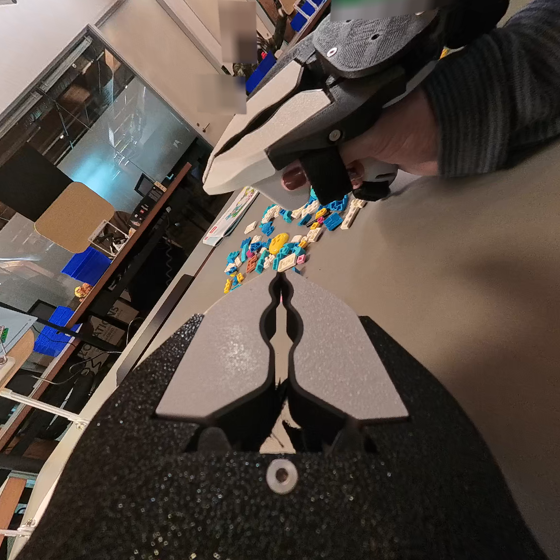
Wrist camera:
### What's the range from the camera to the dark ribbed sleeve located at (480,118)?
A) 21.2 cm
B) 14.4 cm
B

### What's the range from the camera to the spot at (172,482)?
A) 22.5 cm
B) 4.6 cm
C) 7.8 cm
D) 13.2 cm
B

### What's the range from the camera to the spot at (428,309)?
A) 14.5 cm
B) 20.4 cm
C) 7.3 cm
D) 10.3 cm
A

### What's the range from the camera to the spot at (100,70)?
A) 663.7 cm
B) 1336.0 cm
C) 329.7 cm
C

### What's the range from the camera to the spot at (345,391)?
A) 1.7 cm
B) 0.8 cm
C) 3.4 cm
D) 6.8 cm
D

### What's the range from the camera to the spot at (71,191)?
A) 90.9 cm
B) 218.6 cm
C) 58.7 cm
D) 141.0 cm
D

